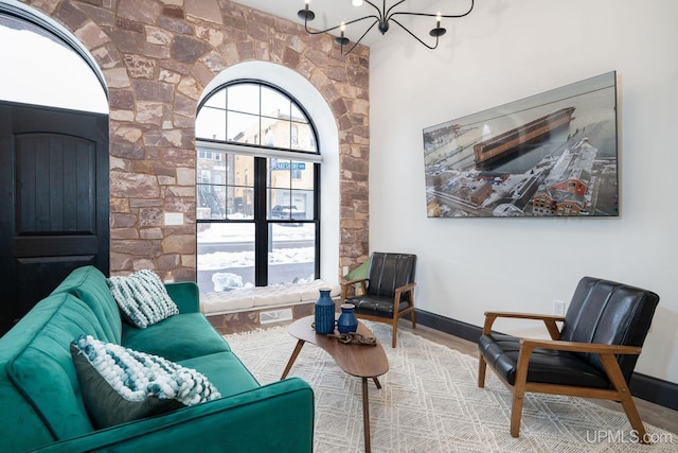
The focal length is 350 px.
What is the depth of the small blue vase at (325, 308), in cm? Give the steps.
Edge pixels: (325, 287), (324, 335)
True size ≈ 31.8 cm
Size in the image = sqrt((325 - 324)^2 + (335 - 287)^2) = 48 px
Depth = focal length * true size / size in the image = 350 * 31.8 / 48 = 231.9 cm
